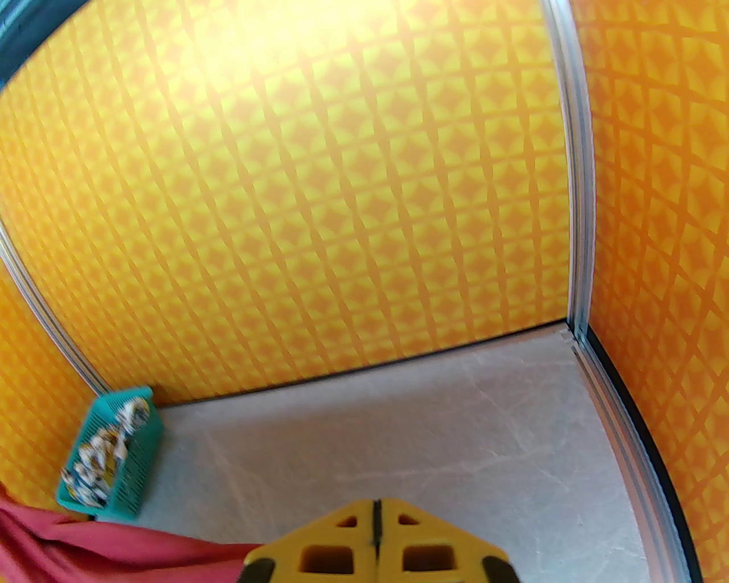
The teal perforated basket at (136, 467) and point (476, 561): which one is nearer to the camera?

Point (476, 561) sits closer.

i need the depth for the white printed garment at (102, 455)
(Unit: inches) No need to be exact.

Approximately 23 in.

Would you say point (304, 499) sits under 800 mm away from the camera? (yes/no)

yes

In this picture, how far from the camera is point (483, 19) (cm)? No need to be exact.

Roughly 41 cm from the viewpoint.

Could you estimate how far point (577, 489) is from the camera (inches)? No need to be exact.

I'd estimate 18 in.

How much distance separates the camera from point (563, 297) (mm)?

It's about 709 mm away.

